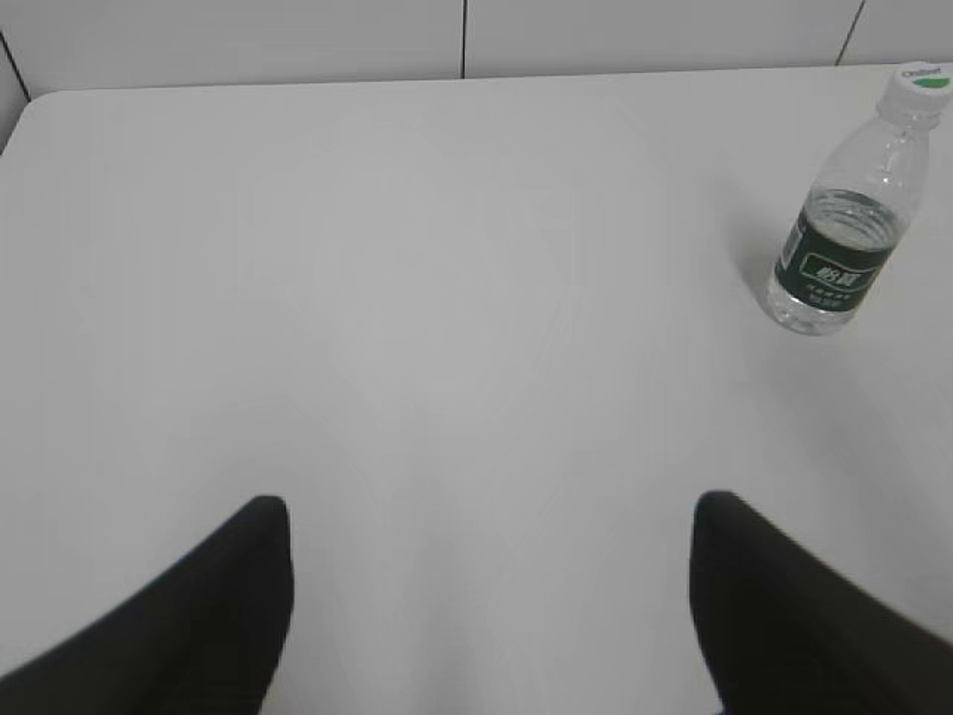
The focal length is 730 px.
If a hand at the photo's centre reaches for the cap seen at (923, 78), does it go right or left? Right
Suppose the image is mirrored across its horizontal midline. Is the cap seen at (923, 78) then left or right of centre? Right
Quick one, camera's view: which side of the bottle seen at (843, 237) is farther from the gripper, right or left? Right
